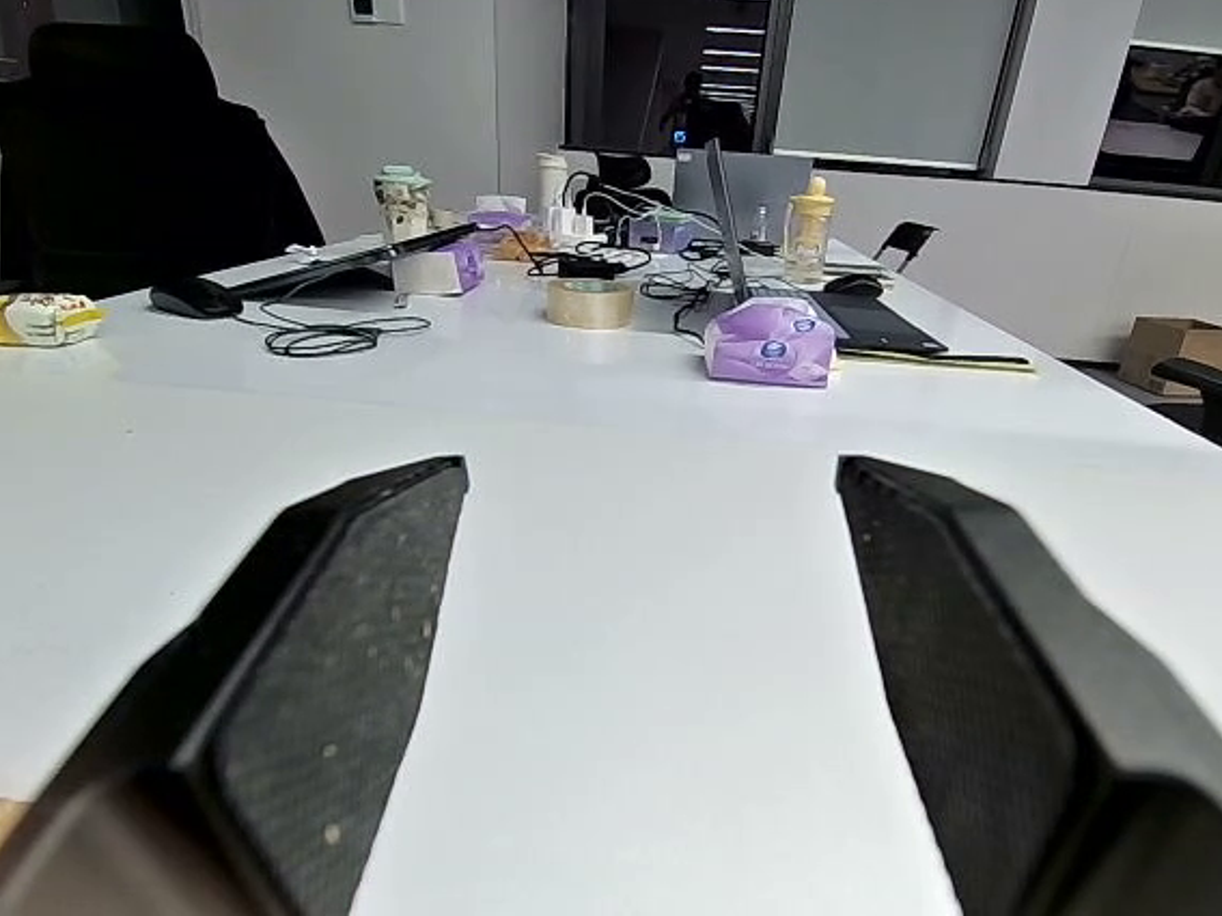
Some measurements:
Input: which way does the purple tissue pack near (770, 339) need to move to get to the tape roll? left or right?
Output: left
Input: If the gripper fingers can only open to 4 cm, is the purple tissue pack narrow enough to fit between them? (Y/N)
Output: N
